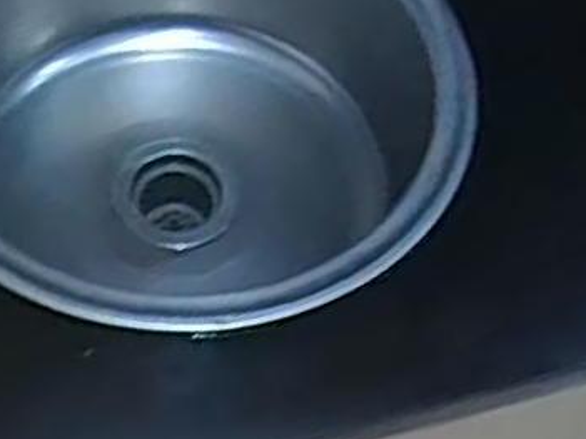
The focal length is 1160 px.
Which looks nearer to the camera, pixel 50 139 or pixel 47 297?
pixel 47 297

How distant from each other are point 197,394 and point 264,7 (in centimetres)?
39.6

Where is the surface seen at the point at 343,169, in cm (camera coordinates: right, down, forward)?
(4.4, -4.4, 102.3)

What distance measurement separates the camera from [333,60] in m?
0.989

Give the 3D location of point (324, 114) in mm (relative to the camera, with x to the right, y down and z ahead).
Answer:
(28, -92, 1015)

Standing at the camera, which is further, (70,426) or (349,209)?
(349,209)

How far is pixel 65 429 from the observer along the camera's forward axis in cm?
70.8

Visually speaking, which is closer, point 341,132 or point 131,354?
point 131,354

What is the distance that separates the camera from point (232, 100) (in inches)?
39.87

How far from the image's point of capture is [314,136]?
102.6 cm

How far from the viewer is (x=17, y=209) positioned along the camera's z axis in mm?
934

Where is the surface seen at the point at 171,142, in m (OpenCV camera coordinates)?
(-0.105, -0.066, 0.996)

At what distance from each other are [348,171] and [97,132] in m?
0.222

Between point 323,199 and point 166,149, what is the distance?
146 mm

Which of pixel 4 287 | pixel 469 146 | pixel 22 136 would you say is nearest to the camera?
pixel 4 287

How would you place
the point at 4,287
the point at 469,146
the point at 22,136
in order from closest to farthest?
the point at 4,287
the point at 469,146
the point at 22,136

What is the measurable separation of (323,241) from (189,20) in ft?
0.741

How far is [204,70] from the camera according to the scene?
100.3cm

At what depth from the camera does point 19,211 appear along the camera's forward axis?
0.935m

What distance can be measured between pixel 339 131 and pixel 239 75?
0.329ft

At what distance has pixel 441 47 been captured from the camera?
0.865 metres

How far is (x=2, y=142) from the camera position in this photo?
930 millimetres

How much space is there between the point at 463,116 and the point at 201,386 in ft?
0.889
